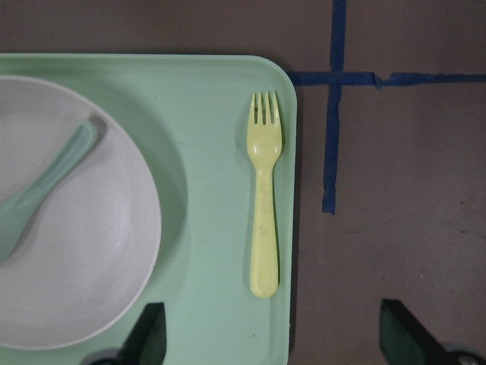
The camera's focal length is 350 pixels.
(1) How much approach distance remains between the fingertips and the fork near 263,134?
Solution: Approximately 11.0 centimetres.
(2) Calculate the end-effector-frame translation, excluding approach, that aligns the gripper with the spoon.
Solution: Slide 18.4 centimetres to the left and 2.6 centimetres up.
(3) How far laterally do the gripper fingers have to travel to be aligned with the plate near 80,266?
Solution: Close to 14.2 centimetres to the left.
(4) To aim straight at the fork, how far up or down in the gripper frame should the gripper travel?
Solution: Around 8.1 centimetres up, I think.
